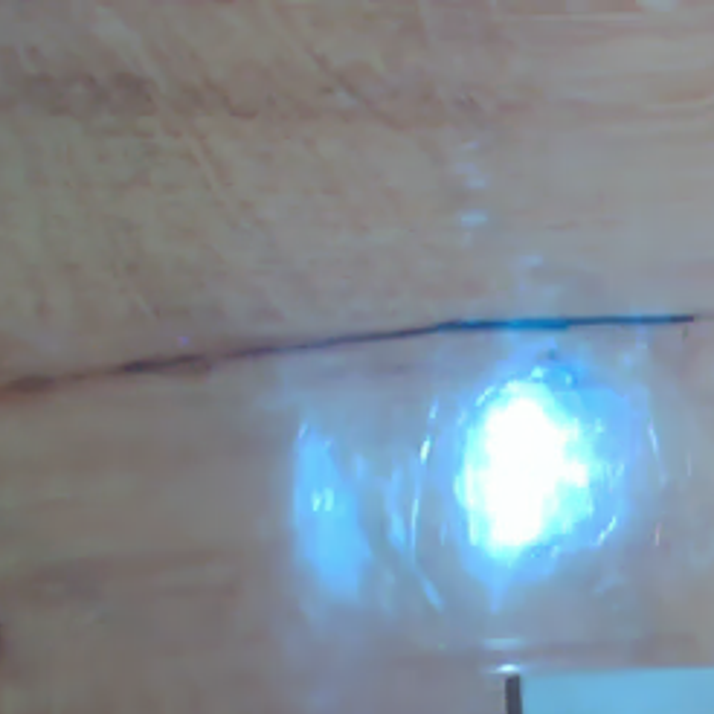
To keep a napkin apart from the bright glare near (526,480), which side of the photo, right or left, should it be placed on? left
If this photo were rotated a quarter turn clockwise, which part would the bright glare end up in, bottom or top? bottom
